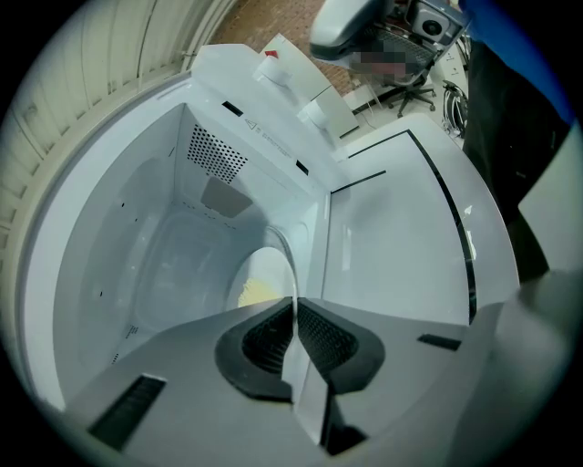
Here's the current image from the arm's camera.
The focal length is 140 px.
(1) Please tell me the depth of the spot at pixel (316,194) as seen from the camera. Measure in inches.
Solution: 6.4 inches.
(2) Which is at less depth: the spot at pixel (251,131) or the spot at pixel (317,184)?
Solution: The spot at pixel (251,131).
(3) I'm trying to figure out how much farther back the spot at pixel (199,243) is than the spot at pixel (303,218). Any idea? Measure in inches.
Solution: 4.5 inches.
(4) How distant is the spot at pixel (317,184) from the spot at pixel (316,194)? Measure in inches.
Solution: 0.6 inches.
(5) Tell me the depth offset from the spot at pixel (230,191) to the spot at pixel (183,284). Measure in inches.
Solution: 2.2 inches.
